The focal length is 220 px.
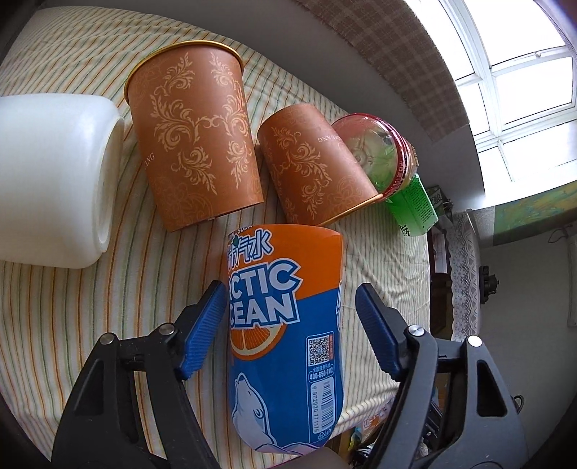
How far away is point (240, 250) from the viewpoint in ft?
0.331

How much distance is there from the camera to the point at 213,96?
0.261ft

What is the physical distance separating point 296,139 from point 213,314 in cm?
11.1

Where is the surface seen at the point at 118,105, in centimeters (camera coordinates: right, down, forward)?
(-11.4, -8.2, 9.8)

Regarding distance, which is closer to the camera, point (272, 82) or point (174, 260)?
point (174, 260)

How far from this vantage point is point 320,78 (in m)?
0.326

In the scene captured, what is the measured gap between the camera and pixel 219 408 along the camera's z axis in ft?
0.337

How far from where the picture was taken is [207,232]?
13.0 centimetres

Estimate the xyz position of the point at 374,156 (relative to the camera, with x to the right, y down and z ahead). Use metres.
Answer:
(0.070, -0.059, 0.166)

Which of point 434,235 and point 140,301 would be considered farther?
point 434,235

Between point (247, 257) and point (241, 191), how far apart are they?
29 mm

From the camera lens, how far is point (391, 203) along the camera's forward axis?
10.46 inches

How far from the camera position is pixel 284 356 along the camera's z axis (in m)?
0.084

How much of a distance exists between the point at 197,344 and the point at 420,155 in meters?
0.655

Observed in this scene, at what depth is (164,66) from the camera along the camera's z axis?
67 millimetres

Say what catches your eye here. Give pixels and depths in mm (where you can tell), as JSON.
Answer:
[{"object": "Arctic Ocean cup", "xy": [284, 324], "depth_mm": 87}, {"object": "striped tablecloth", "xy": [54, 324]}]

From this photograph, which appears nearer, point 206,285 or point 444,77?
point 206,285

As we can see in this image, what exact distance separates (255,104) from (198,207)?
141 millimetres
